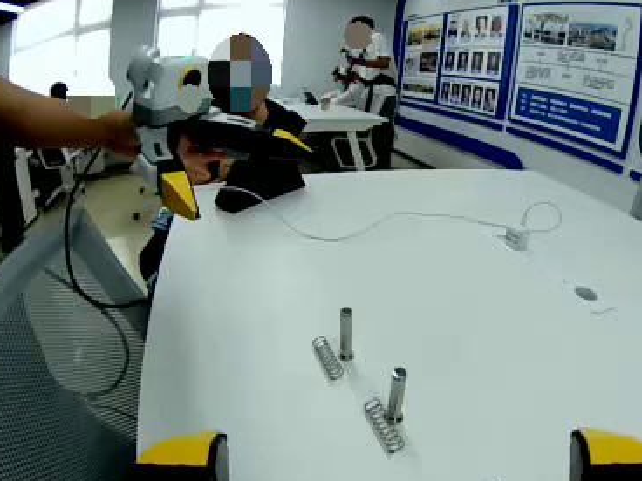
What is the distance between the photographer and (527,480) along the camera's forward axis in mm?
207

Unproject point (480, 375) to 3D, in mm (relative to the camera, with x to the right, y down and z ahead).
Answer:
(155, 135, 322)

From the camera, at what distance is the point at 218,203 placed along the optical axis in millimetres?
747

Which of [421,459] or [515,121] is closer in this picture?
[421,459]

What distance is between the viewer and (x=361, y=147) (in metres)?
2.614

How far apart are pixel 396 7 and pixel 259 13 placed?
1.870 metres

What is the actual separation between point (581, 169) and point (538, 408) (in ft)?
8.028

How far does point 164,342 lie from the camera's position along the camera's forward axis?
0.381m

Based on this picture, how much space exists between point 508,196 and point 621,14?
1.962m

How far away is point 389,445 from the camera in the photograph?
256 millimetres

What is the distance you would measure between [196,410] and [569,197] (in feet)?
3.532

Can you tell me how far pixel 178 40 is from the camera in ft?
12.851

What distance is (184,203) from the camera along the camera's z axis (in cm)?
29.9

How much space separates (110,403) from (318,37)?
4.871 meters

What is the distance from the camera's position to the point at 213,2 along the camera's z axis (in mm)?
3816

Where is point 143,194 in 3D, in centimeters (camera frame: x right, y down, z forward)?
(-183.0, -48.1, 343.8)

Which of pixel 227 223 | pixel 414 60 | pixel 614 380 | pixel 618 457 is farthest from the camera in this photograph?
pixel 414 60

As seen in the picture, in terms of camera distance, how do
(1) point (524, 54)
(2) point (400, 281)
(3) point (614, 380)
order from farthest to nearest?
1. (1) point (524, 54)
2. (2) point (400, 281)
3. (3) point (614, 380)

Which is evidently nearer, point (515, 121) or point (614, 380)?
point (614, 380)

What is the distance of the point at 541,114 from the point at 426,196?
220.0cm

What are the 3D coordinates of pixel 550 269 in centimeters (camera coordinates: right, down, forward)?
(37.0, 4.4, 51.3)

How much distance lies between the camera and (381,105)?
270.5cm
